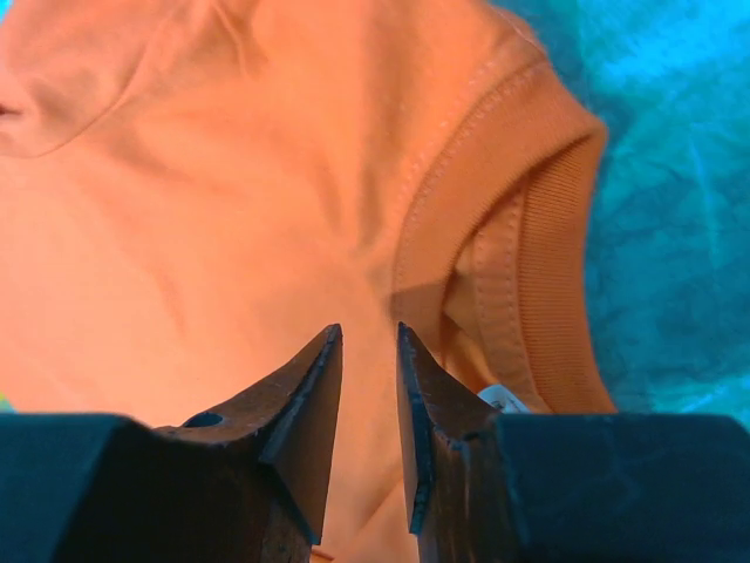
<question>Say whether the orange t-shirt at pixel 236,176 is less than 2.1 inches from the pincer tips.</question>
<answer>No</answer>
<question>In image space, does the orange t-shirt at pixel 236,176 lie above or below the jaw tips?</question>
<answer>Above</answer>
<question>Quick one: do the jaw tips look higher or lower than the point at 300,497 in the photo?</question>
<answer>Higher</answer>
